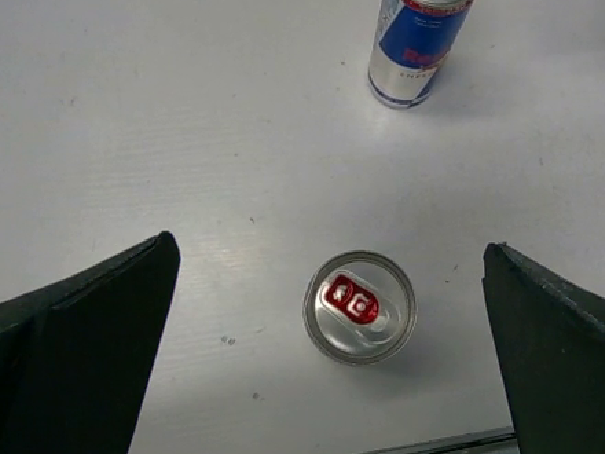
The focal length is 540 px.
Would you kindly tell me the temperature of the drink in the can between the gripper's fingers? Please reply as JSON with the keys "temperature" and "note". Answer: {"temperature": null, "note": "The photo can't show how warm or cold the drink is."}
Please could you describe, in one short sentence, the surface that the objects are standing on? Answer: They are standing on a flat, whitish surface with a few small dark marks.
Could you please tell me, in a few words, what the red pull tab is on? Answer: On top of a can
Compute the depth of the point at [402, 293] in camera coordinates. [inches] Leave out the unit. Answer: 9.6
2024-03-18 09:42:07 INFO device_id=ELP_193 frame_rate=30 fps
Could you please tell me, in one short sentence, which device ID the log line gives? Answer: The device ID in the log line is ELP_193.
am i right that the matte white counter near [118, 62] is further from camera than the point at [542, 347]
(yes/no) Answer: yes
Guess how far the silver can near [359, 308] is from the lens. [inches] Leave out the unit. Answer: 9.5
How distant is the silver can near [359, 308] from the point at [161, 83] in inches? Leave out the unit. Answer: 10.3
